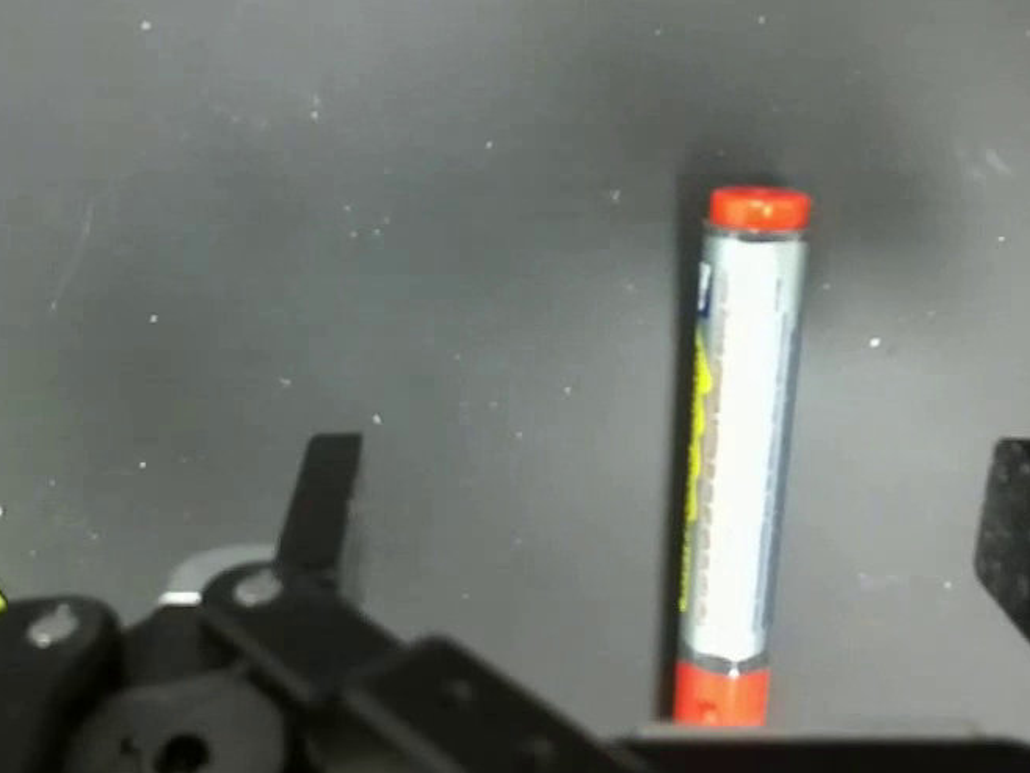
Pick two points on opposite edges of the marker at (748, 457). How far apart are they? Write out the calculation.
Real size ≈ 1.8 cm
Edge pixels: (685, 452), (785, 460)
Apparent size = √((785 - 685)² + (460 - 452)²) = 100 px
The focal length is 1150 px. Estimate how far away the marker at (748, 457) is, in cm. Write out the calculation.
Depth = focal length × real size / apparent size = 1150 × 1.8 / 100 = 20.7 cm
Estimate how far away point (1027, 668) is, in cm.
24.0
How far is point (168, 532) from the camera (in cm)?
24.4
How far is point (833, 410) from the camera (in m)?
0.227
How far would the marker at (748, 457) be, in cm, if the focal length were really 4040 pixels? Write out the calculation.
Depth = focal length × real size / apparent size = 4040 × 1.8 / 100 = 72.7 cm
